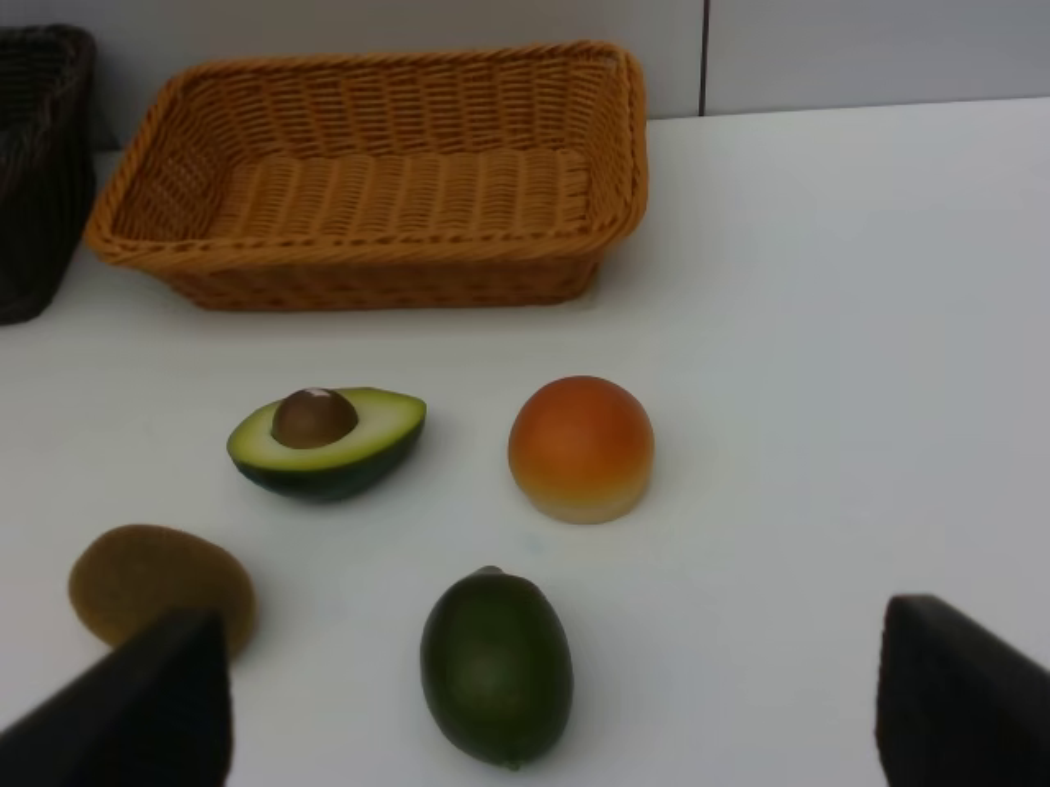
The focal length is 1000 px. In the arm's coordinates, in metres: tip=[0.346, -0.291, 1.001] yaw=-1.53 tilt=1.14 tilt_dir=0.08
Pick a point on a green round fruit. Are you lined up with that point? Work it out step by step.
Green round fruit: at (494, 658)
Where the gripper would land if lowered vertically: below the image
Error right in the image ≈ -0.027 m
Error up in the image ≈ 0.111 m
Image right, in the arm's axes = (cos(yaw), sin(yaw)) = (cos(-1.53), sin(-1.53)) = (0.041, -0.999)
Image up, in the arm's axes = (-sin(yaw), cos(yaw)) = (0.999, 0.041)
Move = error right * image right + error up * image up = -0.027 * (0.041, -0.999) + 0.111 * (0.999, 0.041) = (0.110, 0.032) m
Target = tip + move = (0.346, -0.291) + (0.110, 0.032) = (0.456, -0.259) m
Length of the move = sqrt(0.110^2 + 0.032^2) = 0.115 m
Lined up (within 0.02 m)? 0.115 >= 0.02, so no
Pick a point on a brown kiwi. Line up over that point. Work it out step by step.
Brown kiwi: at (156, 581)
Where the gripper would land if lowered vertically: below the image
Error right in the image ≈ -0.162 m
Error up in the image ≈ 0.159 m
Image right, in the arm's axes = (cos(yaw), sin(yaw)) = (cos(-1.53), sin(-1.53)) = (0.041, -0.999)
Image up, in the arm's axes = (-sin(yaw), cos(yaw)) = (0.999, 0.041)
Move = error right * image right + error up * image up = -0.162 * (0.041, -0.999) + 0.159 * (0.999, 0.041) = (0.152, 0.168) m
Target = tip + move = (0.346, -0.291) + (0.152, 0.168) = (0.498, -0.123) m
Length of the move = sqrt(0.152^2 + 0.168^2) = 0.227 m
Lined up already (within 0.02 m)? 0.227 >= 0.02, so no
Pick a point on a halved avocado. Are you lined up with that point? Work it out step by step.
Halved avocado: at (330, 440)
Where the gripper would land if lowered vertically: below the image
Error right in the image ≈ -0.103 m
Error up in the image ≈ 0.231 m
Image right, in the arm's axes = (cos(yaw), sin(yaw)) = (cos(-1.53), sin(-1.53)) = (0.041, -0.999)
Image up, in the arm's axes = (-sin(yaw), cos(yaw)) = (0.999, 0.041)
Move = error right * image right + error up * image up = -0.103 * (0.041, -0.999) + 0.231 * (0.999, 0.041) = (0.227, 0.112) m
Target = tip + move = (0.346, -0.291) + (0.227, 0.112) = (0.573, -0.179) m
Length of the move = sqrt(0.227^2 + 0.112^2) = 0.253 m
Lined up (within 0.02 m)? 0.253 >= 0.02, so no
